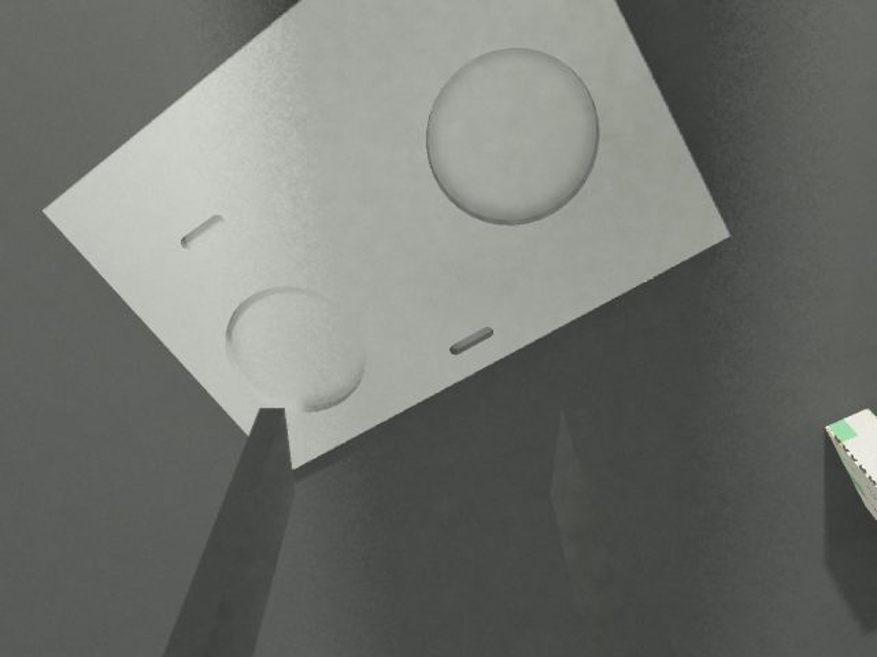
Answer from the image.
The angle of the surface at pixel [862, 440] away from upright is 0 deg.
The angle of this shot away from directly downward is 26 deg.
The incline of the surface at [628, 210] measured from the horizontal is 0 deg.
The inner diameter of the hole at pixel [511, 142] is 5 cm.
